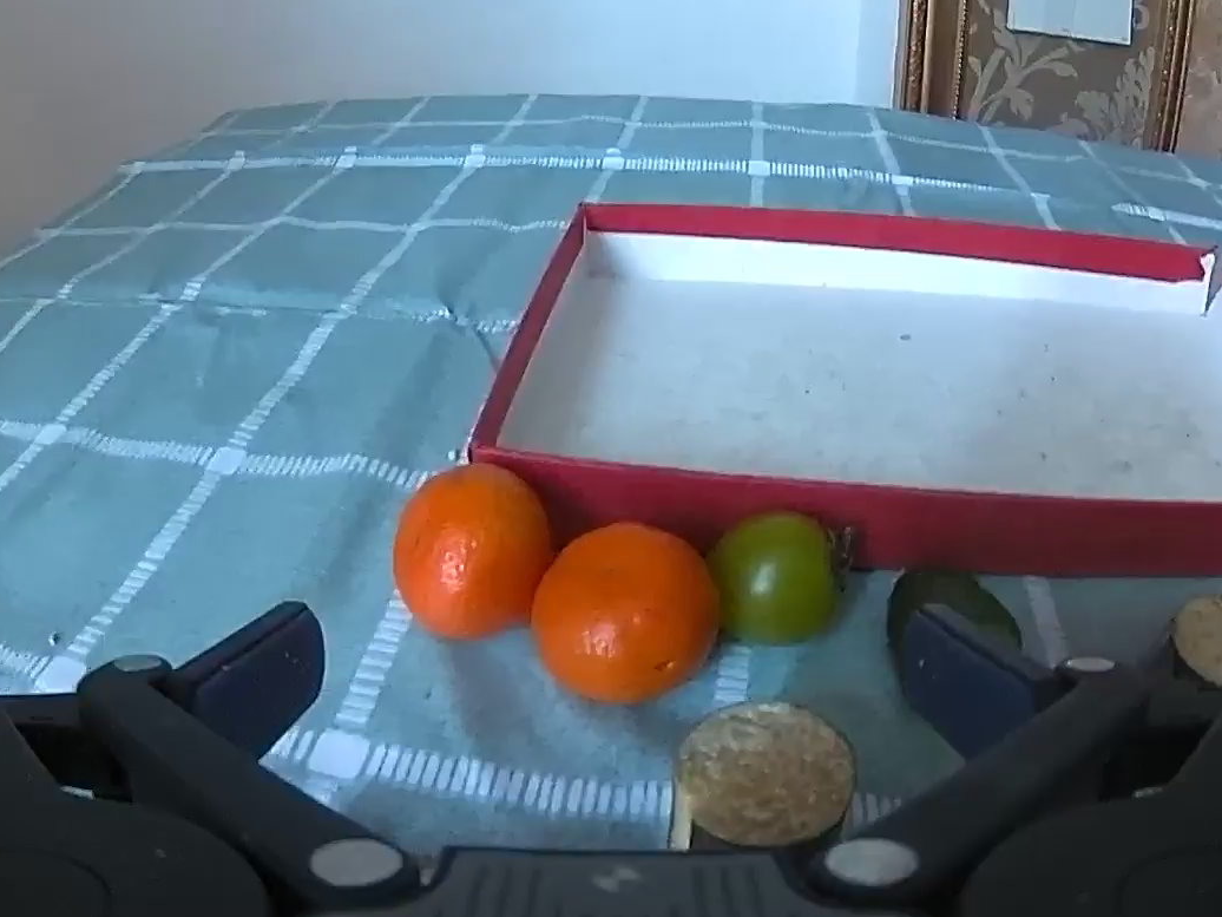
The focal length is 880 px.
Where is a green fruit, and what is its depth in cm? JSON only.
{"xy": [779, 574], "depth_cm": 20.5}
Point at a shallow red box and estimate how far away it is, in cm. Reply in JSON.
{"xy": [981, 398], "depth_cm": 30.9}
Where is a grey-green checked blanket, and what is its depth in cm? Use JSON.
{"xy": [176, 419], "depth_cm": 30.7}
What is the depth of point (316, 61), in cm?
84.0
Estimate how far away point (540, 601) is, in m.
0.199
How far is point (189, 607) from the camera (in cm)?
22.7
